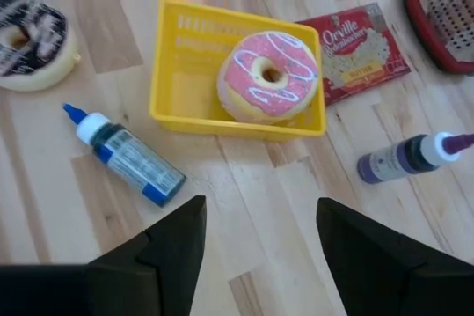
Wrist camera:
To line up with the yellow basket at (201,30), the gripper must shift left.
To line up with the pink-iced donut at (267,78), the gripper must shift right.
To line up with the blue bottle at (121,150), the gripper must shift left.
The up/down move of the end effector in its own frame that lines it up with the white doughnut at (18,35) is 70 mm up.
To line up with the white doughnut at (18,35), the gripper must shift left.
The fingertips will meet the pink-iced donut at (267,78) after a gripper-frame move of 18 mm to the right, 33 mm up and 178 mm forward.
